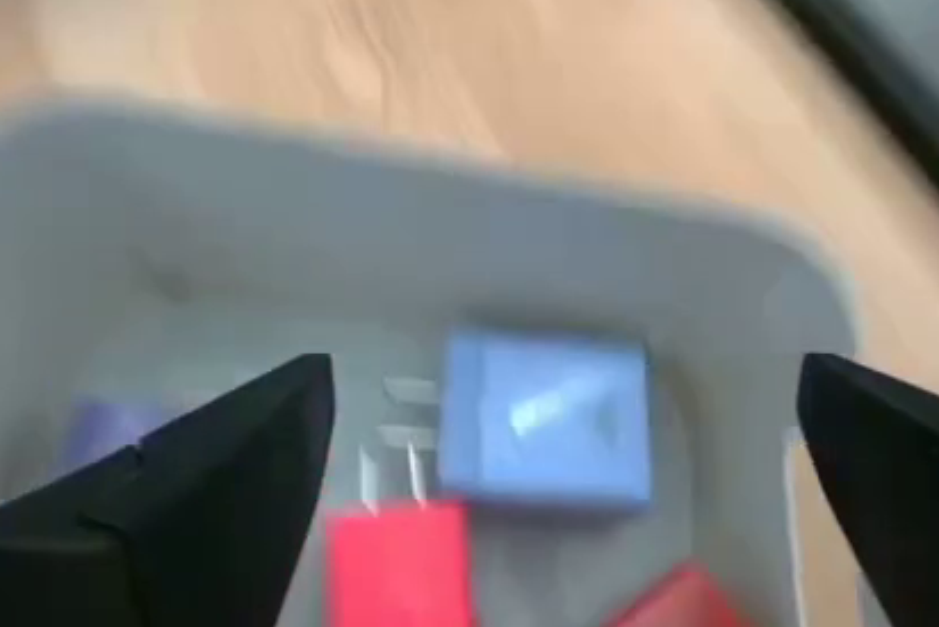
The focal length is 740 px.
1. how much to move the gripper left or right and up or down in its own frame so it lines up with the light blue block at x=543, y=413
right by 0.3 cm and down by 5.2 cm
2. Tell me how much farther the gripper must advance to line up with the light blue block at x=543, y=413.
7.4 cm
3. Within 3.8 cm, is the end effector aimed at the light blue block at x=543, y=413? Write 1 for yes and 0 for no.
0
